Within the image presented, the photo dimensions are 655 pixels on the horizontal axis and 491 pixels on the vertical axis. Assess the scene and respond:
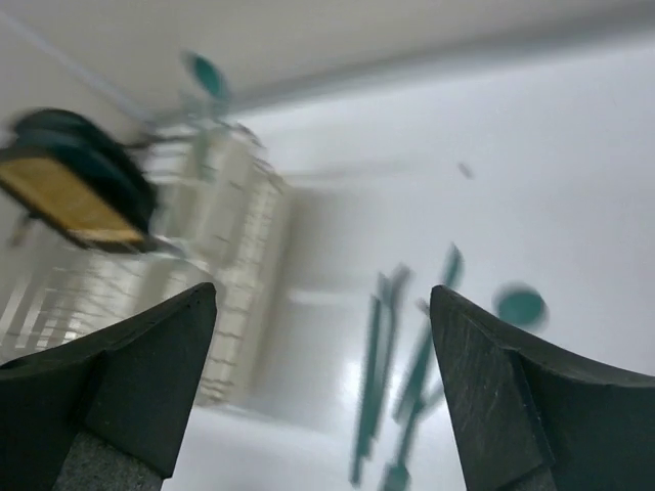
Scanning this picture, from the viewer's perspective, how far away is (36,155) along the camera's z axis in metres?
0.438

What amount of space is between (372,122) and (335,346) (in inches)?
11.72

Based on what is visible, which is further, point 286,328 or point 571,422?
point 286,328

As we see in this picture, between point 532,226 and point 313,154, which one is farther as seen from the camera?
point 313,154

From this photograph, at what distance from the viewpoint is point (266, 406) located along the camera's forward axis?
455mm

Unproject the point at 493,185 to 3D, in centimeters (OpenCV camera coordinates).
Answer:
(17.1, -6.2, 43.6)

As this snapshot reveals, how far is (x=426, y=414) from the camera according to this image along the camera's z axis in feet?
1.251

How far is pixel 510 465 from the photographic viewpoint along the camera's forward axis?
7.9 cm

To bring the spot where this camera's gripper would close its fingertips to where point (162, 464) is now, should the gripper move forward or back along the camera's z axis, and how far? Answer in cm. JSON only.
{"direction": "back", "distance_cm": 4.5}

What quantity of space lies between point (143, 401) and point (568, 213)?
41.0 centimetres

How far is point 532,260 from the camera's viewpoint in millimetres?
391

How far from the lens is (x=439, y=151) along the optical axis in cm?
48.0

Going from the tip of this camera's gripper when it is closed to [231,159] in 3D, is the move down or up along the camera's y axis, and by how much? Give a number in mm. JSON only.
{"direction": "up", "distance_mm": 102}

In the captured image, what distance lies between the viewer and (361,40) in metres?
0.557

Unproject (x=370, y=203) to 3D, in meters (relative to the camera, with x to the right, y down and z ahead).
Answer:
(0.042, -0.049, 0.495)

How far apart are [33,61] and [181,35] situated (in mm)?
274

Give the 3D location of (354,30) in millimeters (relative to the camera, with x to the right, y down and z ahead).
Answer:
(24, -289, 542)

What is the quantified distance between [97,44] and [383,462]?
750 millimetres

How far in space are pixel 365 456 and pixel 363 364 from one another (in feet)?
0.287

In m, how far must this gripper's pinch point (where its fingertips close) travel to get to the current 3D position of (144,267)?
0.271

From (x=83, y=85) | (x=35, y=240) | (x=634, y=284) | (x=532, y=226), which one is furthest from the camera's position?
(x=83, y=85)

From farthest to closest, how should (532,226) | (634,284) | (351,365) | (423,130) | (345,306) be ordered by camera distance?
1. (423,130)
2. (345,306)
3. (351,365)
4. (532,226)
5. (634,284)

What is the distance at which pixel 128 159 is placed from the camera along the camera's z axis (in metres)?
0.494

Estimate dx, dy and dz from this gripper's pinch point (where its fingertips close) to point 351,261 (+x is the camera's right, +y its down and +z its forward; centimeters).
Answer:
(2.4, 0.3, 32.8)

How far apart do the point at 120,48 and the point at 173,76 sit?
0.089 metres

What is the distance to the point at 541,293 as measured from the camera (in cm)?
37.6

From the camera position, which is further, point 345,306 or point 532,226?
point 345,306
